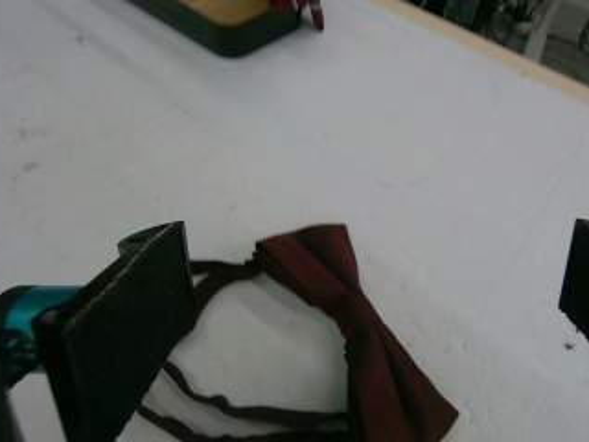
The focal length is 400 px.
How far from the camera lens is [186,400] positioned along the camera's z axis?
0.180 metres

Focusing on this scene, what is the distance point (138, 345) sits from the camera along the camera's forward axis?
0.235 ft

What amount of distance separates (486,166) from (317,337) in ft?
0.565

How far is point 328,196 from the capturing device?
25.1 centimetres

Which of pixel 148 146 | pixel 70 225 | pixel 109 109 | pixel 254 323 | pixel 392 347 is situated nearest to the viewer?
pixel 392 347

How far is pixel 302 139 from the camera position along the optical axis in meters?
0.281

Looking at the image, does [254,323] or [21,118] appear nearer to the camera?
[254,323]

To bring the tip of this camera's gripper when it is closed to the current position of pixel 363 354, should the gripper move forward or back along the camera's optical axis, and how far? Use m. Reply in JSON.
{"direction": "forward", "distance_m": 0.057}

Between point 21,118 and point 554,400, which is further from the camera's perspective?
point 21,118

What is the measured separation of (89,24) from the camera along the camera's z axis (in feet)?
1.171

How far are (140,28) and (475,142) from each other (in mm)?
295

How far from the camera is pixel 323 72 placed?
32.9 centimetres

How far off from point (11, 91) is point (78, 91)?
4.3cm

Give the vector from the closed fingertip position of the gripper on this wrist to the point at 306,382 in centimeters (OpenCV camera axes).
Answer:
(-1.4, 6.8, 7.4)

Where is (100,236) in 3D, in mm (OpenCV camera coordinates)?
(-106, 9, 231)

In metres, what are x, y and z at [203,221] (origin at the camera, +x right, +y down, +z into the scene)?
(-0.052, 0.001, 0.237)

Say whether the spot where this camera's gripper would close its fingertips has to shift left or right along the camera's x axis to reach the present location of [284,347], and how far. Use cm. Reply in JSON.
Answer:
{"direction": "left", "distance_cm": 2.4}

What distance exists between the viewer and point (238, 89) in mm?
312

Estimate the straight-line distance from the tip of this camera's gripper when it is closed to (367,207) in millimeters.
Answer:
138

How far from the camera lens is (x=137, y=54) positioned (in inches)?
13.18

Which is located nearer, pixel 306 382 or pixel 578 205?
pixel 306 382

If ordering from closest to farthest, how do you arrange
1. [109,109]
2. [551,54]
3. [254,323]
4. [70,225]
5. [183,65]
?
[254,323] < [70,225] < [109,109] < [183,65] < [551,54]

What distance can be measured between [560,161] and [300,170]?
0.625 feet

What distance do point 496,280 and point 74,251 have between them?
9.10 inches

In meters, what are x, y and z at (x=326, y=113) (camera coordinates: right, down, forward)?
(0.025, -0.081, 0.299)

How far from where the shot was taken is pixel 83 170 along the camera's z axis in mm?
259

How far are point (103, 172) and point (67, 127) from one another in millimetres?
52
